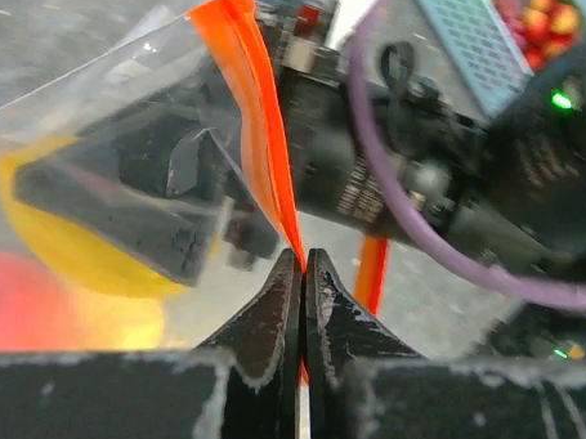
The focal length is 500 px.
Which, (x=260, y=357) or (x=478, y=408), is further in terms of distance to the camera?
(x=260, y=357)

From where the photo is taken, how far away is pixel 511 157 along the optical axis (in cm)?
14.6

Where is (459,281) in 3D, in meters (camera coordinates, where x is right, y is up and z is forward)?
(0.183, -0.068, 0.550)

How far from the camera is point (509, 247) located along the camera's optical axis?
17.7 cm

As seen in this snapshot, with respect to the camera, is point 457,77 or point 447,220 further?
point 457,77

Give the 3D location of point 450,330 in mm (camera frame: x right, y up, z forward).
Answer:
(167, -117, 534)

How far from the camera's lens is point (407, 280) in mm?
518

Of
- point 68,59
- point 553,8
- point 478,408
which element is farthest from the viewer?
point 553,8

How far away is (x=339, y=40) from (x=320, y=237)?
328 millimetres

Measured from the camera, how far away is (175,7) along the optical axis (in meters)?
0.443

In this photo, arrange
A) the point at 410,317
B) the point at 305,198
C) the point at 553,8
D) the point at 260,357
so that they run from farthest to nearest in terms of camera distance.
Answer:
the point at 553,8 → the point at 410,317 → the point at 305,198 → the point at 260,357

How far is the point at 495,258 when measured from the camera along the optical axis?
0.181m

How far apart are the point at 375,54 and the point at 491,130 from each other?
406 mm

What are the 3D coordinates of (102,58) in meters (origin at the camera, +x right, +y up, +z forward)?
(-0.153, 0.129, 0.400)

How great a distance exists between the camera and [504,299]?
0.579 m

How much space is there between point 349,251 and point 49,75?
0.982 feet

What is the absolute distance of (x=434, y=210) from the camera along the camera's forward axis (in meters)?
0.174

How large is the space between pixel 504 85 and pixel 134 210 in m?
0.508

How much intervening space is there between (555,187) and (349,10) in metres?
0.079

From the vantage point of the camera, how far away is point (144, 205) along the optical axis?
0.601 feet

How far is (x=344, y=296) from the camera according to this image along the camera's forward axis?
4.07 inches

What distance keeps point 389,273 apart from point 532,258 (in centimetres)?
33.3

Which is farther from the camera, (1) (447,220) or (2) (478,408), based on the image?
(1) (447,220)
